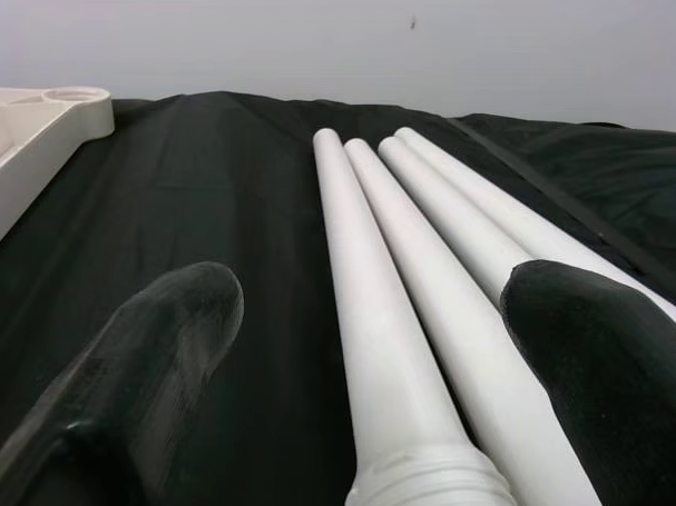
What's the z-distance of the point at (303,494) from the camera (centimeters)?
14.6 cm.
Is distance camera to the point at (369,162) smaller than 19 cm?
No.
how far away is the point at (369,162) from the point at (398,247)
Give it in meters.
0.126 m.
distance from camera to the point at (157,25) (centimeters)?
49.4 cm.
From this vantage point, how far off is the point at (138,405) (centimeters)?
5.9 cm.
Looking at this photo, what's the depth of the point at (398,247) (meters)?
0.281 m.
